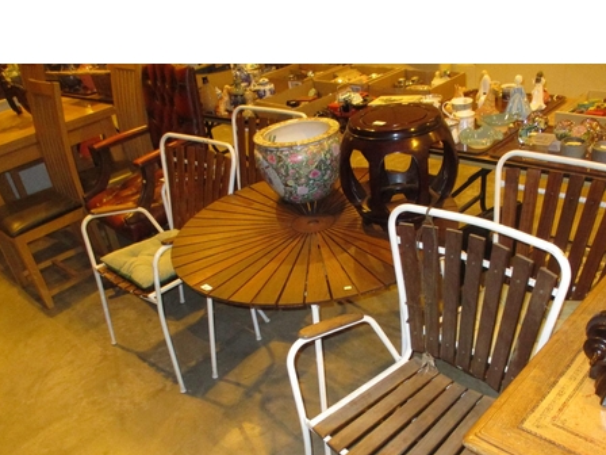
(1) Depth estimate for the spot at (378,241), please. Use feet. Answer in JSON.
Solution: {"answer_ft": 7.2}
(2) Report the depth value at the ceramic figurine near (518,100). Use feet. Answer in JSON.
Solution: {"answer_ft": 9.3}
(3) Between the small decorative bowl near (299,157) and the spot at (286,429), which is nearer the lens? Answer in JSON.
Solution: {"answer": "small decorative bowl near (299,157)"}
(4) Work out how far the spot at (405,393) is from the camera's viewpoint. Use feet. Answer in JSON.
Solution: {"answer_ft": 6.4}
(5) Checking: how far is the spot at (111,345) from my camera right now? Use feet. Answer in JSON.
Solution: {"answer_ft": 10.0}
